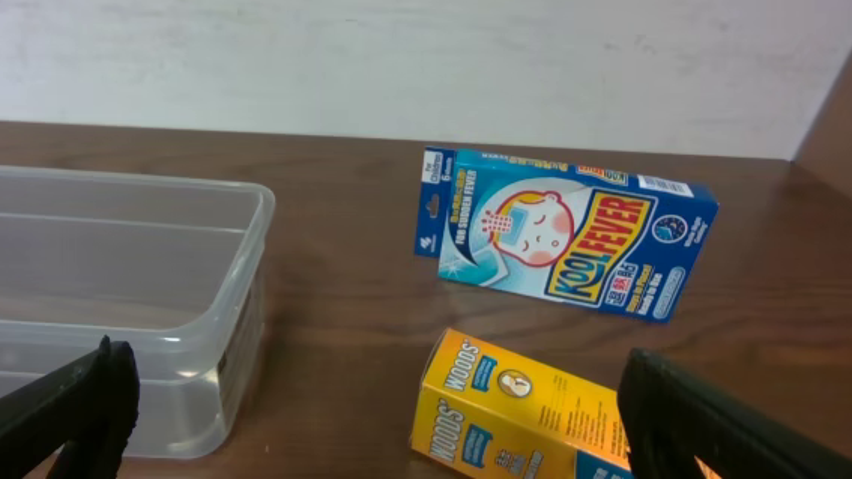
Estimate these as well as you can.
**How long is the blue box at (559, 231) from one end to the other?**
around 193 mm

**I need to know which is nearer the camera, the yellow box at (517, 419) or the blue box at (559, 231).**
That would be the yellow box.

